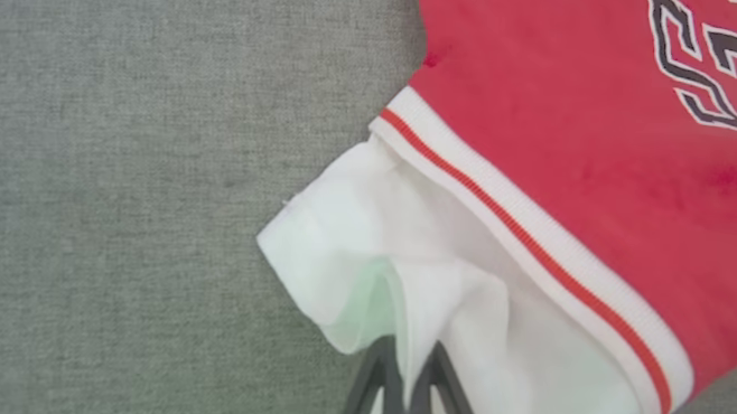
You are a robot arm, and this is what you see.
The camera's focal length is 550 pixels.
Tell me if pixel [24, 152] is farther away than pixel [641, 82]. Answer: no
Check whether the distance from the camera to pixel [329, 21] exceeds 28 cm. Answer: no
Please tell me the depth of pixel [344, 104] as seen from the camera. Round it. Answer: 17 cm
From the camera, how far is pixel [124, 141]? Round it. Answer: 16 cm
Give me the range from the camera to pixel [476, 33]. Round it. Answer: 18 cm
Find the distance between pixel [662, 96] and the camera. Round it. Answer: 18 cm
Based on this photo, what's the distance between pixel [329, 21] and pixel [662, 96]? Round it. Answer: 11 cm
